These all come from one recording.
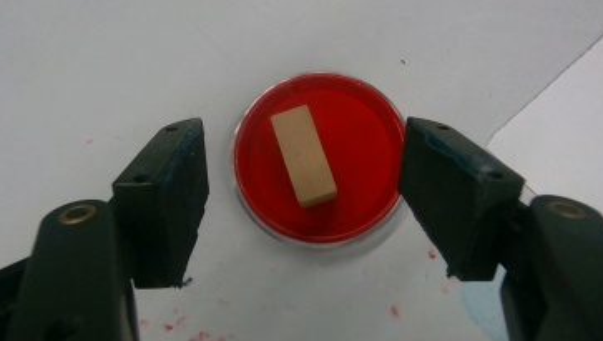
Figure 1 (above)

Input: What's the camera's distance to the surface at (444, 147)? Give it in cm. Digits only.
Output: 9.1
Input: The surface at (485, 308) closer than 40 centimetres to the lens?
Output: Yes.
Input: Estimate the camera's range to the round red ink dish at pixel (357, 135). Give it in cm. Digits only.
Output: 15.9
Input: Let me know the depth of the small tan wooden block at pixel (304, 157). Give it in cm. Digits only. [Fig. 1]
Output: 13.4
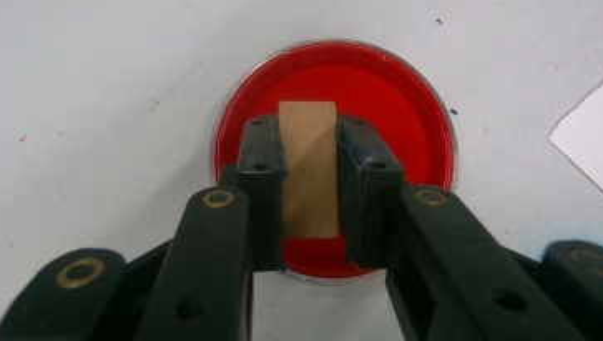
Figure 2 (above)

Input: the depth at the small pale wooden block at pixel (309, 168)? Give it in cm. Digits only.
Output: 10.1
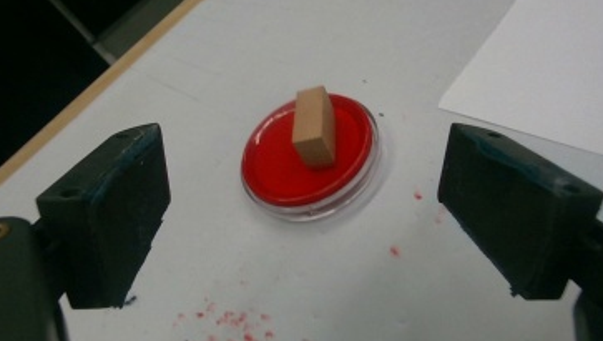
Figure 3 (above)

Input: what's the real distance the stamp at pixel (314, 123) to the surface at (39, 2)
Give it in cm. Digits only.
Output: 163.4
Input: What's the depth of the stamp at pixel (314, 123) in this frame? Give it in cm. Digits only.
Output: 17.2
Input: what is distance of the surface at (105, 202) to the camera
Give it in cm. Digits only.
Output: 7.0
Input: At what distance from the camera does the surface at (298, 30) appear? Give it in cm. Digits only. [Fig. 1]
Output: 18.6
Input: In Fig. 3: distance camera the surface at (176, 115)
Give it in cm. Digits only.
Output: 29.6
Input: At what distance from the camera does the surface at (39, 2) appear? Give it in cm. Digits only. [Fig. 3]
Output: 130.8
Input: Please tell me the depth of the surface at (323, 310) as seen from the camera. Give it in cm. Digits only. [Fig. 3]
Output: 15.8
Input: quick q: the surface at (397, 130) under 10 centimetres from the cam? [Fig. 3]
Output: No.
